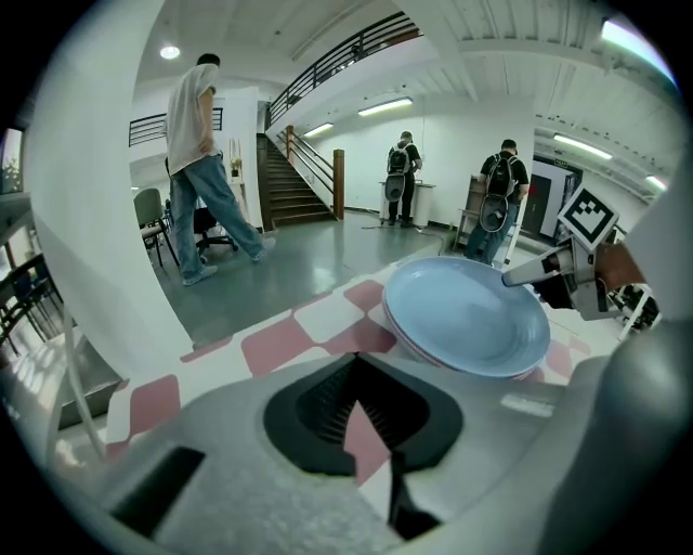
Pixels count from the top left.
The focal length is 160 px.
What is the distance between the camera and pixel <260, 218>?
approx. 2.0 m
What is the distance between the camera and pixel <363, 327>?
approx. 0.2 m
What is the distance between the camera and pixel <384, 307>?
approx. 0.2 m
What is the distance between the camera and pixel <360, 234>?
approx. 2.1 m
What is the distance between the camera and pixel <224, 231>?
approx. 2.0 m
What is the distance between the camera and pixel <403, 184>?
approx. 2.2 m
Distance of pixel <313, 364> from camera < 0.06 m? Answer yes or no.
no
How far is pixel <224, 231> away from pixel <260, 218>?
approx. 0.6 m
